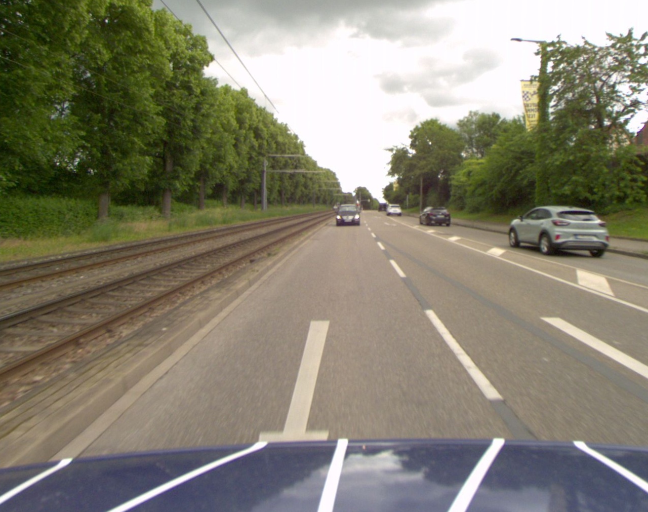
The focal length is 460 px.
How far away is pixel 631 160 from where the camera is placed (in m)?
20.4

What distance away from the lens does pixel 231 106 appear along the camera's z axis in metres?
39.0

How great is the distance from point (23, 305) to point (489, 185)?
34560 millimetres

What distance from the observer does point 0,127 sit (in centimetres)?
1565

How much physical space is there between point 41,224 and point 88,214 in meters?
3.37

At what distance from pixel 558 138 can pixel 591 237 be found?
46.6 feet

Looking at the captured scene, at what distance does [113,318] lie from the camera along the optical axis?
26.4ft

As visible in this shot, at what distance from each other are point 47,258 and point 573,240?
15468 millimetres

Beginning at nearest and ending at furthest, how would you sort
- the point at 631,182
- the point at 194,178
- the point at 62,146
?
the point at 62,146 → the point at 631,182 → the point at 194,178

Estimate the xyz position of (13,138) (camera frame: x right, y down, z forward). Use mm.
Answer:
(-10473, -4020, 15754)

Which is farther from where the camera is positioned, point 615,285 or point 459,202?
point 459,202

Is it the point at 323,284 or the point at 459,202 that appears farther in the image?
the point at 459,202

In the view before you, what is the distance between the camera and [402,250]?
16209 mm

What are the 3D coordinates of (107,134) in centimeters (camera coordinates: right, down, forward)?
(-1090, -620, 2333)

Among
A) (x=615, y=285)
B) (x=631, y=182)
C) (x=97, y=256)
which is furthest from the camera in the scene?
(x=631, y=182)

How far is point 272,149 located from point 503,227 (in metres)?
32.3

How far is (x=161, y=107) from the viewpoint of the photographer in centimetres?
2894

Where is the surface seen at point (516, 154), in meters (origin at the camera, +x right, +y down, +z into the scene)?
(13.14, -6.97, 30.28)

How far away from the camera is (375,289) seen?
30.4ft

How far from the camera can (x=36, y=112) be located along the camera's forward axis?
59.7 ft

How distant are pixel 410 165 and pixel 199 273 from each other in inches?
2200

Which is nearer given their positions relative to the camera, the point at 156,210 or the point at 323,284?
the point at 323,284

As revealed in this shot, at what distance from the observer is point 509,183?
31619 millimetres
